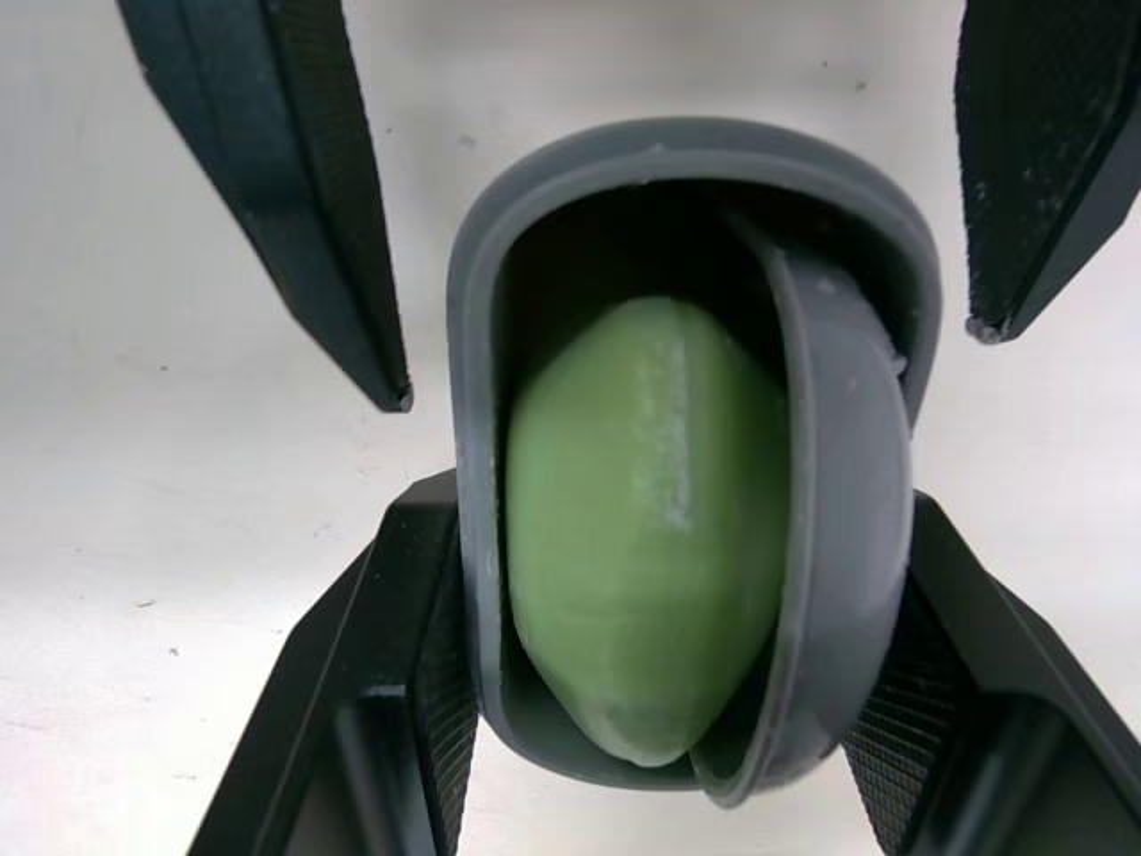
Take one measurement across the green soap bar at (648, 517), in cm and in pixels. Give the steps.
Actual size: about 4.3 cm
Edges: (648, 298), (648, 765)
Size in pixels = 765 - 298 = 467 px
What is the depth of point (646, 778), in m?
0.073
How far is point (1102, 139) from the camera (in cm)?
6.7
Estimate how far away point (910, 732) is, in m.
0.063
